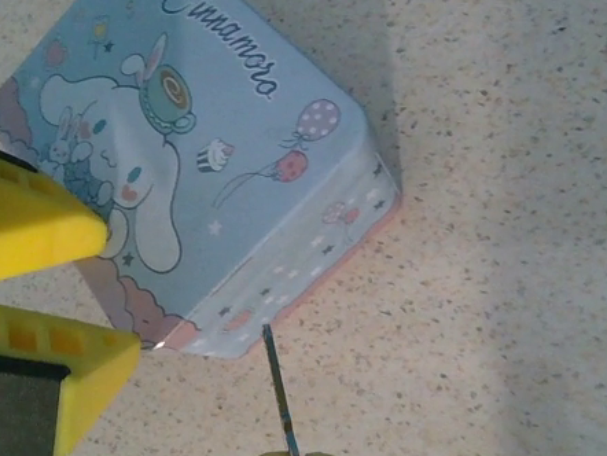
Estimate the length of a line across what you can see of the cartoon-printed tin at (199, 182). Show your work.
Actual size ≈ 18.3 cm
Edge pixels: (42, 40), (314, 285)
Apparent size = √((314 - 42)² + (285 - 40)²) = 366 px
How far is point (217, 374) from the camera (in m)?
0.277
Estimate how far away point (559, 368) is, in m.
0.218
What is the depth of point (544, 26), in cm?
24.9
